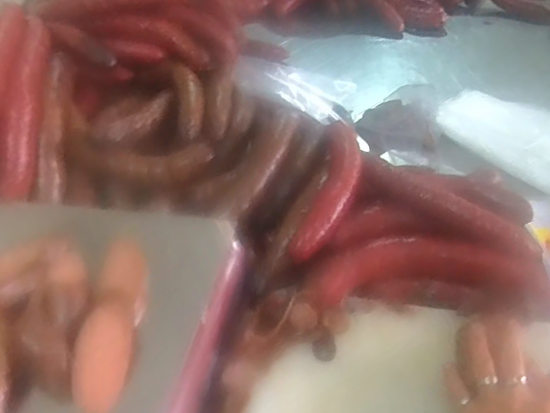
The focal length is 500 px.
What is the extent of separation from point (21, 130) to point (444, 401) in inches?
20.64

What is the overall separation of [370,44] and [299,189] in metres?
0.522

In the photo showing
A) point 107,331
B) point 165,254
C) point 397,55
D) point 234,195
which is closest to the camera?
point 107,331

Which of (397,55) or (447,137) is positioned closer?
(447,137)

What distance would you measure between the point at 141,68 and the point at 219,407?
0.523 m

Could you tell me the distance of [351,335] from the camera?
19.52 inches

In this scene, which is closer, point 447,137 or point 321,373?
point 321,373

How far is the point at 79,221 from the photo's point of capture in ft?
1.611

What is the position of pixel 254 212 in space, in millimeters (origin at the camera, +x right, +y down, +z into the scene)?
(-23, 6, 582)

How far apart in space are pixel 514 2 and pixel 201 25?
759 millimetres

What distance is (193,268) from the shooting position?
0.460 m

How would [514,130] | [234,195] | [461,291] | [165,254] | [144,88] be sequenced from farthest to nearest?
[144,88] → [514,130] → [234,195] → [461,291] → [165,254]

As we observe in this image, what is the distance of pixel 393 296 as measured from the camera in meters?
0.522

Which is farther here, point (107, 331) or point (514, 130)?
point (514, 130)

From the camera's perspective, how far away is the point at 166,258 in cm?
45.5

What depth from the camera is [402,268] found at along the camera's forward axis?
0.507m

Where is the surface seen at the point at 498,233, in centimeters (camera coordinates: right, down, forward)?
(23.1, 2.9, 49.3)

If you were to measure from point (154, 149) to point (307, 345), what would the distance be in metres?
0.306

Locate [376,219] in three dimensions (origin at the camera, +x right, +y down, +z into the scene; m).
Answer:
(0.116, 0.015, 0.554)

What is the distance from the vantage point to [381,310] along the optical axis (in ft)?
1.693

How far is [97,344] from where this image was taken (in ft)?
1.236

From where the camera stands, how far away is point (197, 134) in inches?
25.29

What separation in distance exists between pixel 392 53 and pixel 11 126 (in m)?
0.666
